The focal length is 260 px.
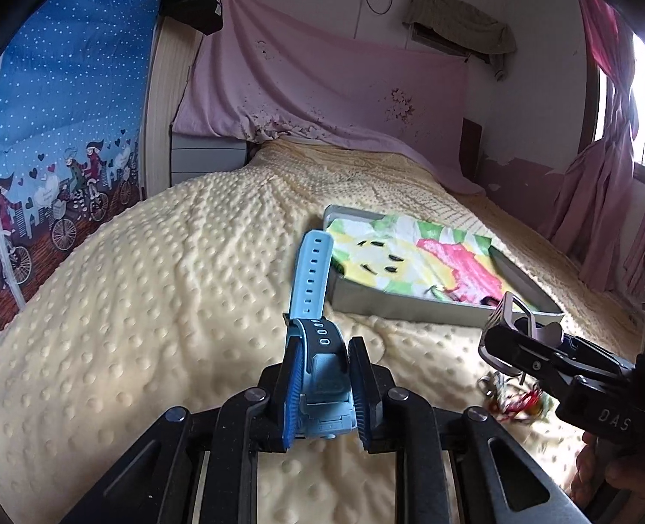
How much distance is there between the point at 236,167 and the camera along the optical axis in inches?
46.86

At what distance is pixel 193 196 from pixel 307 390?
40.9 cm

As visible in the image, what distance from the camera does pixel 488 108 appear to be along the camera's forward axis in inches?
54.24

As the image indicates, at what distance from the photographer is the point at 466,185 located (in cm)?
133.0

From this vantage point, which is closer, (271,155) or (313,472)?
(313,472)

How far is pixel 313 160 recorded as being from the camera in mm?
1080

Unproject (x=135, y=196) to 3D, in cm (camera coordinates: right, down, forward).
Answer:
(-78.0, -28.7, 88.0)

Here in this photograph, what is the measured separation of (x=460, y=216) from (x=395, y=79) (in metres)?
1.21

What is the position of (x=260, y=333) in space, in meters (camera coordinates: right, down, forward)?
(-0.047, 0.053, 0.190)

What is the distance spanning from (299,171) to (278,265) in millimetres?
599

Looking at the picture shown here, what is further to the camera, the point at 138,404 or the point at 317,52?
the point at 317,52

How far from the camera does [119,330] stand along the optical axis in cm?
14.8

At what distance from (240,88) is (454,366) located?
1.45 m

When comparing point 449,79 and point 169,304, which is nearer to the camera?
point 169,304

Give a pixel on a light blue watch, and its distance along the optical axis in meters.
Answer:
(310,275), 0.145 meters

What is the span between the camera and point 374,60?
4.181ft

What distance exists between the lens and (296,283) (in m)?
0.14

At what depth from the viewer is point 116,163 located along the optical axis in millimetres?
637
